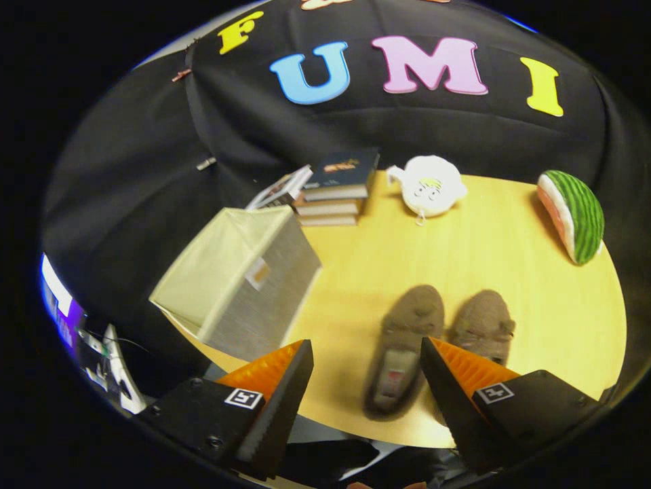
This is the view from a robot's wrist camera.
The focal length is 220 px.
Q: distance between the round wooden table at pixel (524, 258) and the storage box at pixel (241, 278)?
Roughly 48.7 centimeters

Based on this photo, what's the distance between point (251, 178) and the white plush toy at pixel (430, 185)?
Roughly 94.6 centimeters

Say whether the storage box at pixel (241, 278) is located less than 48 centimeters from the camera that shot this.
Yes

